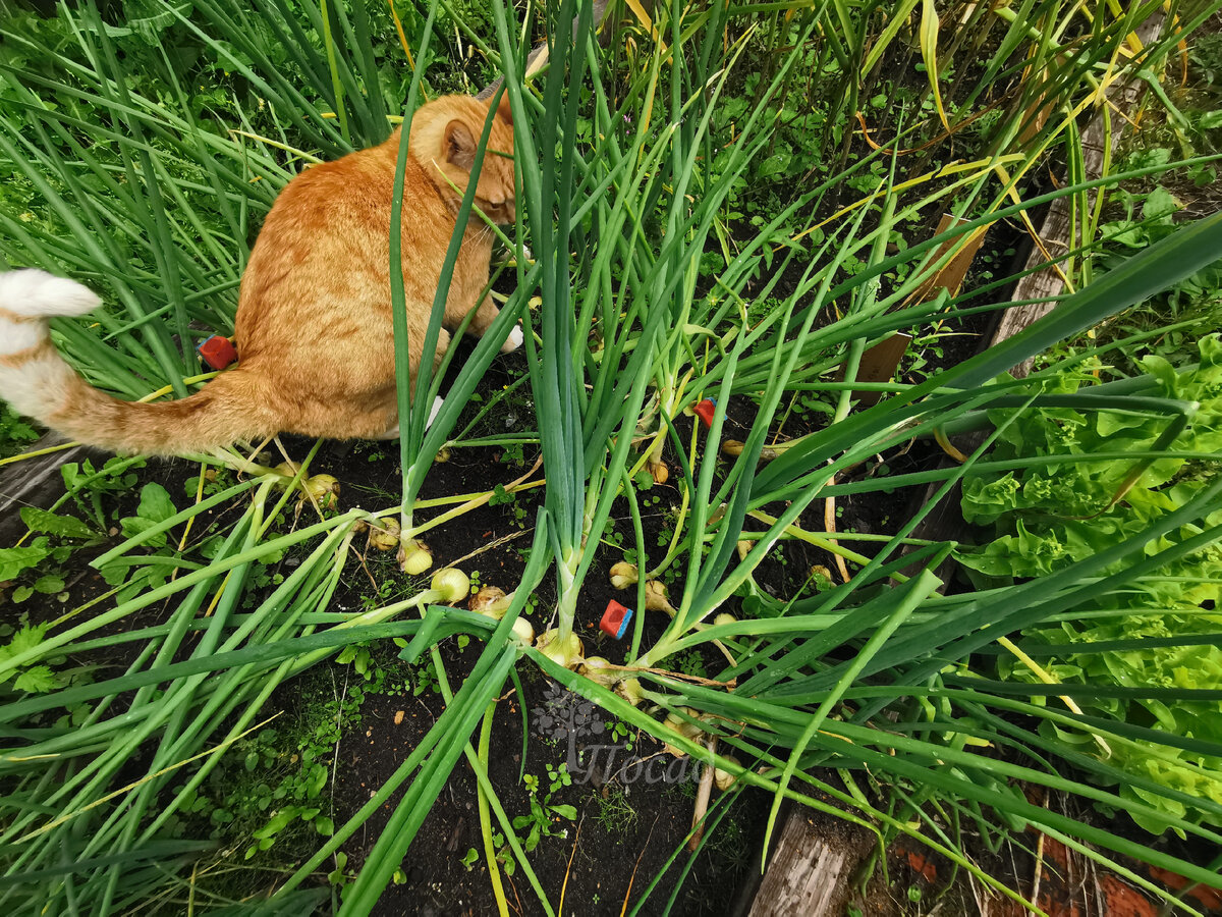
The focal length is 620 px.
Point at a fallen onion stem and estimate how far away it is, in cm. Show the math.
Pixel: (703, 799)
Edge pixels: (692, 852), (715, 736)
Span in the image = √((715 - 692)² + (852 - 736)²) = 118 px
Actual span ≈ 8.8 cm
Depth = focal length · actual span / span in the image = 620 · 8.8 / 118 = 46.2 cm
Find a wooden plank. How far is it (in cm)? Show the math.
Pixel: (1061, 212)
Edge pixels: (1009, 371), (1159, 13)
Span in the image = √((1159 - 1009)² + (371 - 13)²) = 388 px
Actual span ≈ 40.4 cm
Depth = focal length · actual span / span in the image = 620 · 40.4 / 388 = 64.6 cm
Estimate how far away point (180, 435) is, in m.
0.45
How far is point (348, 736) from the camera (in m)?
0.48
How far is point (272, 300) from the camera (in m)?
0.48
